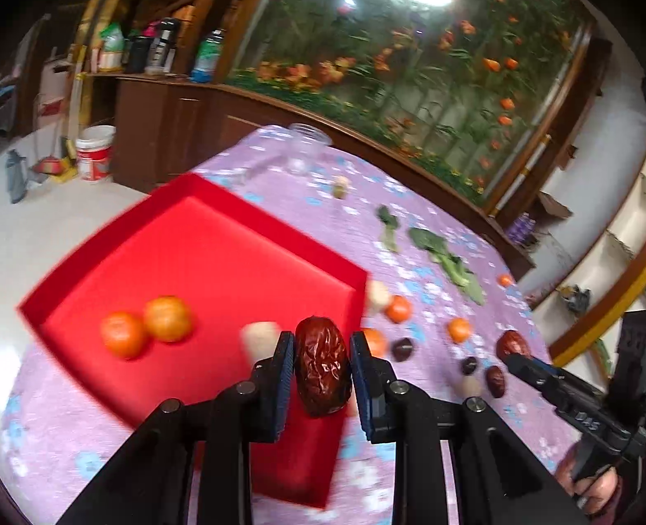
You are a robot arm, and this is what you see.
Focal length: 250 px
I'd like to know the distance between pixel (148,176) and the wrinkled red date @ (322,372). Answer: 163.4 centimetres
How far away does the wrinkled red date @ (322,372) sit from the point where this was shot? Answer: 10.6 centimetres
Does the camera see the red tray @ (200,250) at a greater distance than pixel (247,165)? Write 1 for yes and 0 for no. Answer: 0
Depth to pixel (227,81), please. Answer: 106.6 centimetres
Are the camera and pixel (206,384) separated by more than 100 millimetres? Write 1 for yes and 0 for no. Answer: 1
